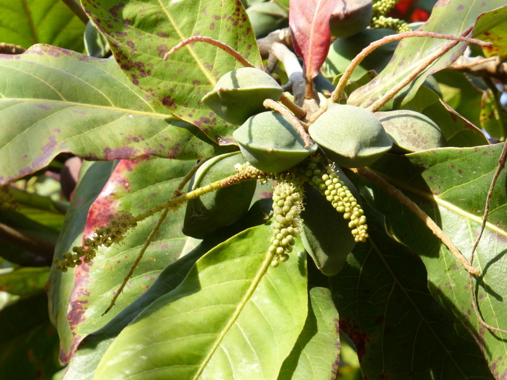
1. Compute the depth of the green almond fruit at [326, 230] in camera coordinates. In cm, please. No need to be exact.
34
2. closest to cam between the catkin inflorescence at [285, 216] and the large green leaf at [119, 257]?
catkin inflorescence
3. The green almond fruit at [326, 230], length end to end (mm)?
48
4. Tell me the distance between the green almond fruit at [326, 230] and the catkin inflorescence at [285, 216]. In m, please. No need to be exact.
0.03
